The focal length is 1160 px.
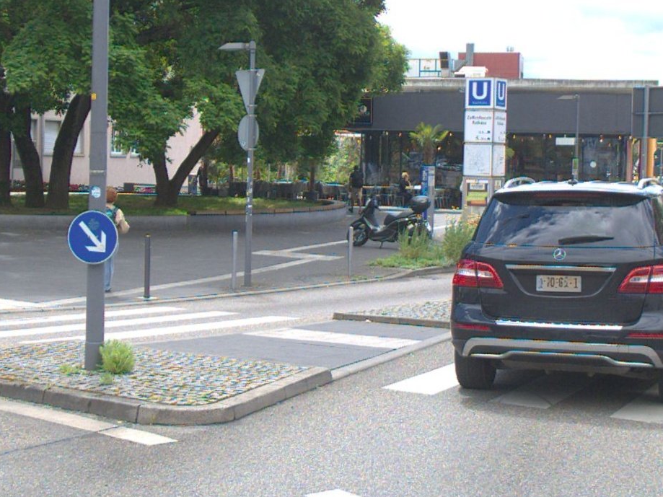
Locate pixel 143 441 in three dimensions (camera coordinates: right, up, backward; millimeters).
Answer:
(-1222, -1191, -7571)

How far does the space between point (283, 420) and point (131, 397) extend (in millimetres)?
1176

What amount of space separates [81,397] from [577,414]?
3754 mm

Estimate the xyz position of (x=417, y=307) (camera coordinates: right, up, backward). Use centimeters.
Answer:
(120, -79, -1636)

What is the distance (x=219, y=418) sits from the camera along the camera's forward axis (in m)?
8.08

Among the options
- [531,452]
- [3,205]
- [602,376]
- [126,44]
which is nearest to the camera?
[531,452]

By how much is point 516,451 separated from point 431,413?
1.29m

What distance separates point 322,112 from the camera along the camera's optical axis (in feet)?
98.9

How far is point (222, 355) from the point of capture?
1174 cm

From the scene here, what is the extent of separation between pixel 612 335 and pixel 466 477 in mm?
2248

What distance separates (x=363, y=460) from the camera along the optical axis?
713 centimetres

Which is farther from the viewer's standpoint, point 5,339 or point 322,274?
point 322,274

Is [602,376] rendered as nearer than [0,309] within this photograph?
Yes

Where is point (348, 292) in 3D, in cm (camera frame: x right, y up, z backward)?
(29, -72, -2006)

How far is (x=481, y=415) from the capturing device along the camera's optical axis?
883 centimetres

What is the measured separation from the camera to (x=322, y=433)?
792 centimetres

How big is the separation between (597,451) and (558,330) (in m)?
1.27

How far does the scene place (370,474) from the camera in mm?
6800

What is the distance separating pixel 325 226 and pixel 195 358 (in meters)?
25.0

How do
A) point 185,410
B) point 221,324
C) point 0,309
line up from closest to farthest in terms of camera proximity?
point 185,410 < point 221,324 < point 0,309

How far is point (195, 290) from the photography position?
19312 millimetres

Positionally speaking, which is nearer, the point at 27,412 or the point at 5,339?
the point at 27,412

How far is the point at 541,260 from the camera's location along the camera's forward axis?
892 cm
